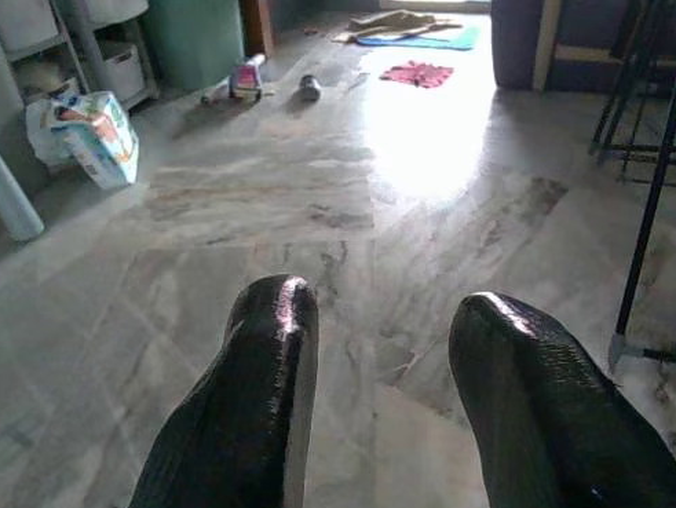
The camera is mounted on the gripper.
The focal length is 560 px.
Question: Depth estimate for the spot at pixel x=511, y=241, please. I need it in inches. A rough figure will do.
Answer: 53 in.

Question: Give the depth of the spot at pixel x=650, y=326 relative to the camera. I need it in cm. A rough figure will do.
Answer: Around 110 cm.

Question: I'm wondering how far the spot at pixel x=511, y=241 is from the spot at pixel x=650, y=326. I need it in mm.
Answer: Somewhere around 363 mm.

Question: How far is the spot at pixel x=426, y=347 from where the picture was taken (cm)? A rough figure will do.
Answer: About 109 cm.

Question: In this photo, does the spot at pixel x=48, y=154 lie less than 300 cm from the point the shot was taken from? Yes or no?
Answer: Yes

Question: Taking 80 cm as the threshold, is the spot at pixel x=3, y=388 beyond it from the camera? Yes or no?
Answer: Yes

